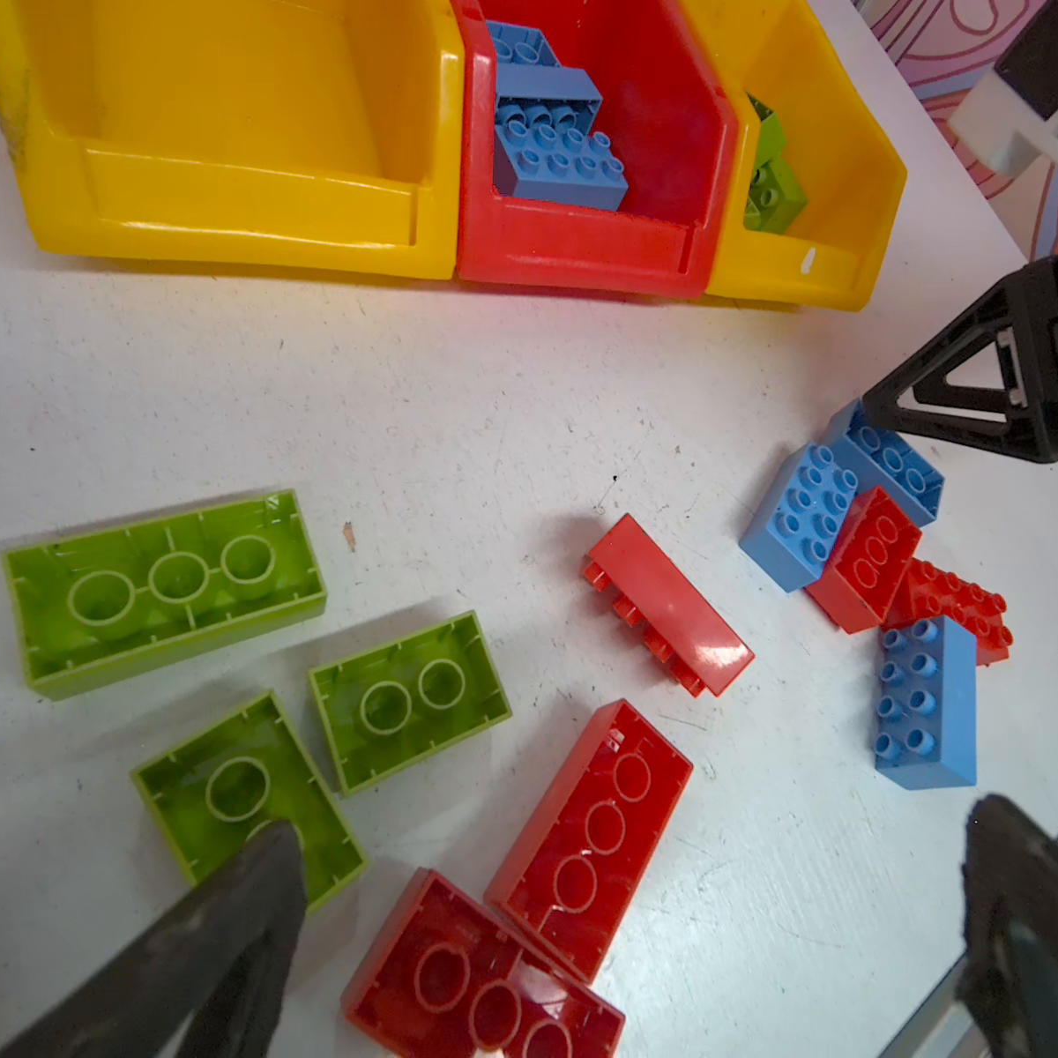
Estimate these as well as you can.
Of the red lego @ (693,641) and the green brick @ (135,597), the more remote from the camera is the red lego.
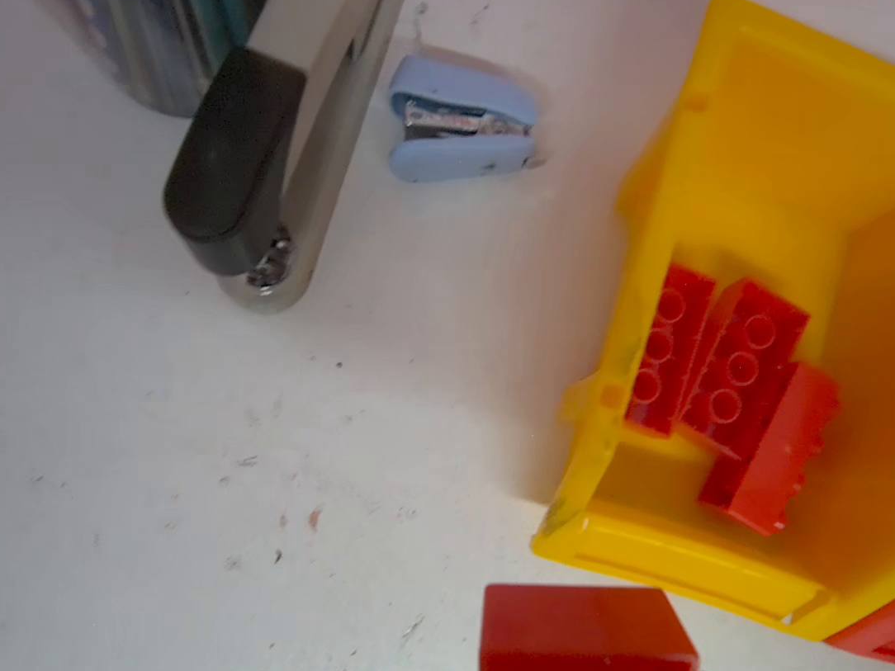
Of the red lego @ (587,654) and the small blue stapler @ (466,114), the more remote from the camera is the small blue stapler.
